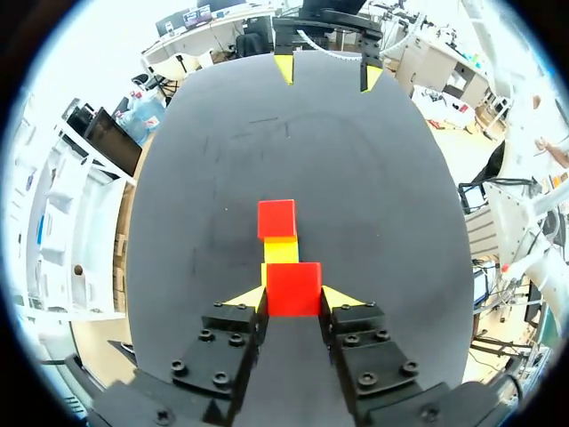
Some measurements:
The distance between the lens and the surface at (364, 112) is 33 cm.
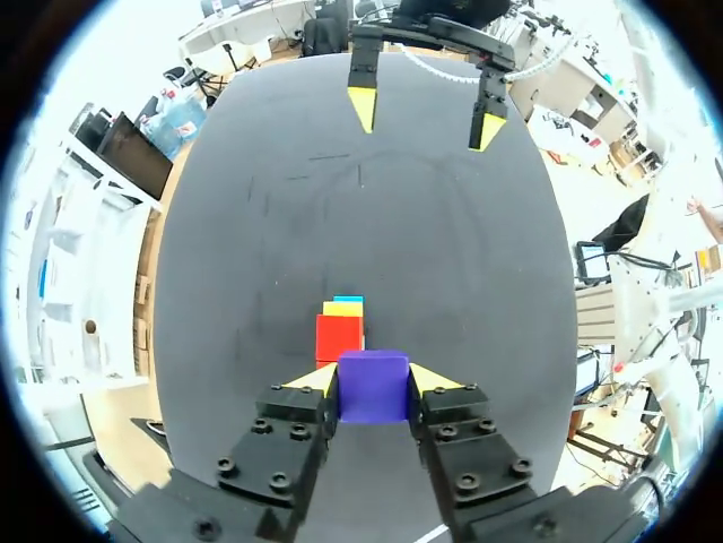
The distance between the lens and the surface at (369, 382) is 9 cm.
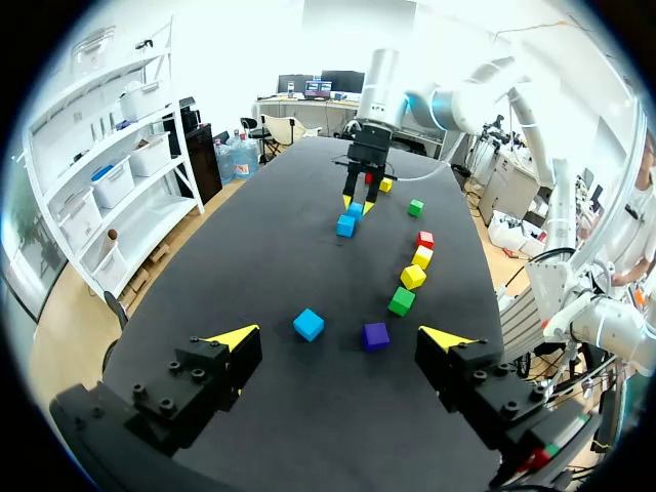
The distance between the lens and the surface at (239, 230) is 44 cm.
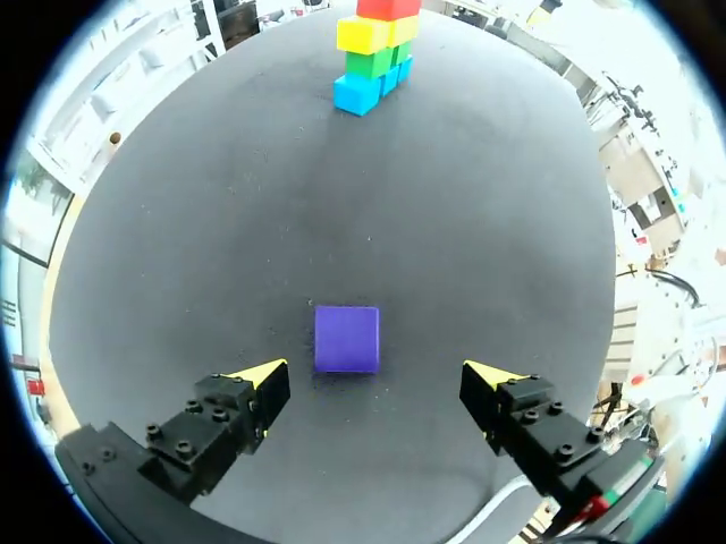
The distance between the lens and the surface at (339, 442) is 12 cm.
